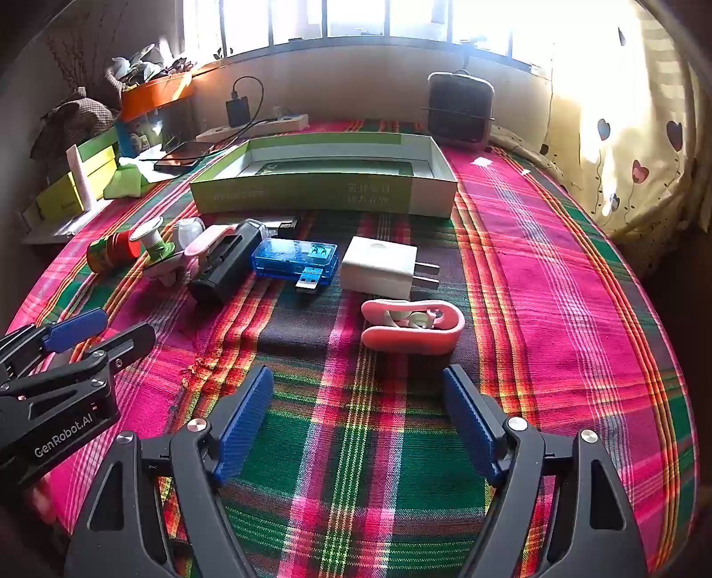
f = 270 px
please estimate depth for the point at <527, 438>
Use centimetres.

About 6.0 centimetres

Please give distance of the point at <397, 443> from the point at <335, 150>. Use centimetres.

About 32.9 centimetres

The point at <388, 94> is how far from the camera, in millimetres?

About 488 millimetres

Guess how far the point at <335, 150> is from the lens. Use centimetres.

About 31.3 centimetres

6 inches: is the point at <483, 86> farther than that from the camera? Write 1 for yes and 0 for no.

1

